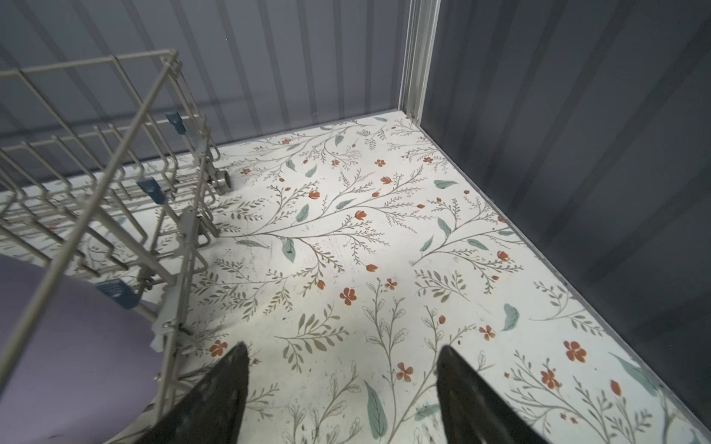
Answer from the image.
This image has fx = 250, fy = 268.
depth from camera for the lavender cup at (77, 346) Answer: 121 millimetres
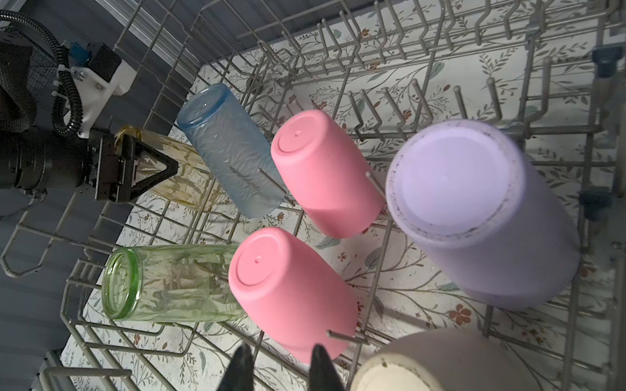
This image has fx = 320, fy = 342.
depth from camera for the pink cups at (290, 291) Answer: 235 millimetres
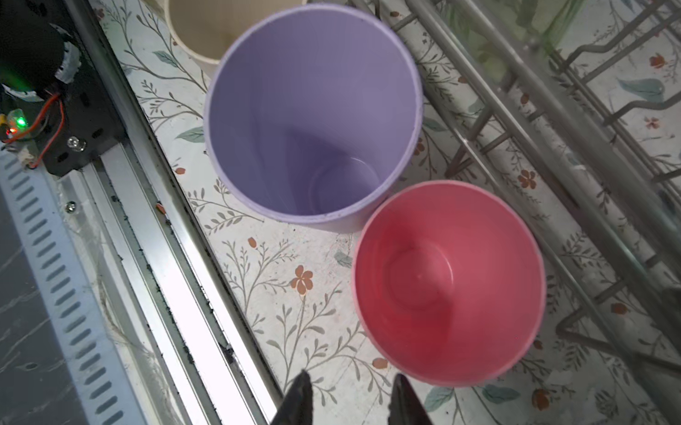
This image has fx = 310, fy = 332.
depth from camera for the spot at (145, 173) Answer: 282 millimetres
